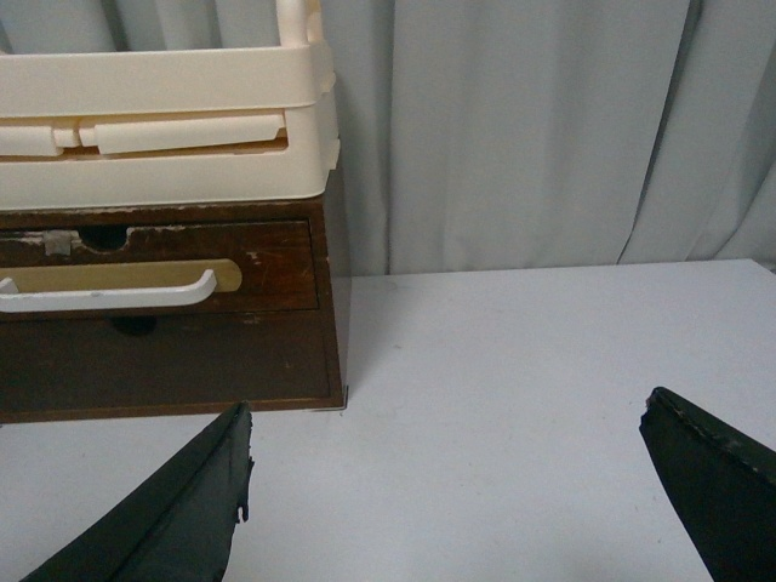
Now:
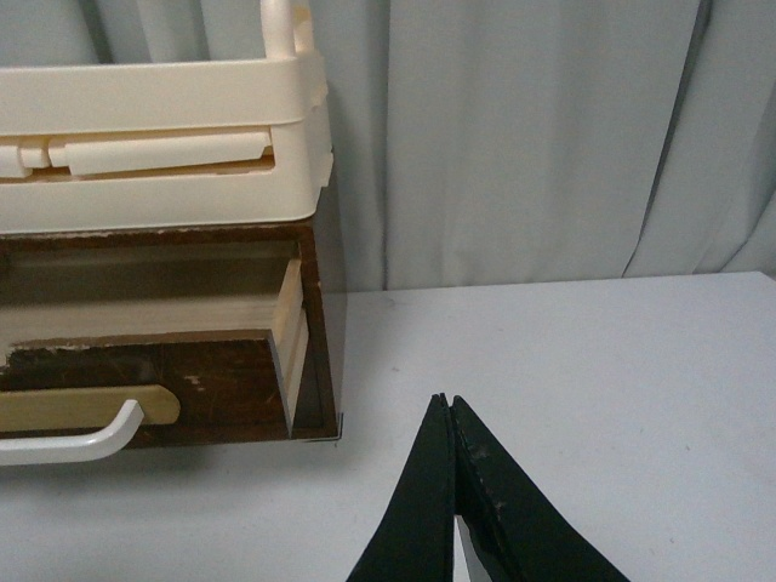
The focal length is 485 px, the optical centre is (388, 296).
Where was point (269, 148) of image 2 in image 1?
[283, 130]
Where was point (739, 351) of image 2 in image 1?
[726, 332]
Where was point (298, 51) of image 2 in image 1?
[310, 40]
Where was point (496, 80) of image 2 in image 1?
[495, 72]
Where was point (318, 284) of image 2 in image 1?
[326, 259]
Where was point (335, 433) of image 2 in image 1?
[340, 403]
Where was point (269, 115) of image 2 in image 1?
[283, 99]
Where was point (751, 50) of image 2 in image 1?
[739, 43]
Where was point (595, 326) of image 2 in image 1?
[590, 309]
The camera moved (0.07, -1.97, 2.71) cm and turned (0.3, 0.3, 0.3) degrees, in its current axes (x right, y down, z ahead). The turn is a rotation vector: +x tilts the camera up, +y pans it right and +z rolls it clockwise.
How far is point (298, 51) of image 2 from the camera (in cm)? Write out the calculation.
Match in image 1: (310, 40)
Lens distortion: small
Corrected for the turn = (310, 40) rotated by (-0.3, -0.3, -0.3) degrees = (306, 43)
Disparity in x = 306 - 298 = 8 px, too small to triangulate
Depth by eye ≈ 32.9 cm
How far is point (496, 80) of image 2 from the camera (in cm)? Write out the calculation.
Match in image 1: (495, 72)
Lens distortion: small
Corrected for the turn = (495, 72) rotated by (-0.3, -0.3, -0.3) degrees = (491, 75)
Disparity in x = 491 - 496 = -5 px, too small to triangulate
Depth by eye ≈ 53.4 cm
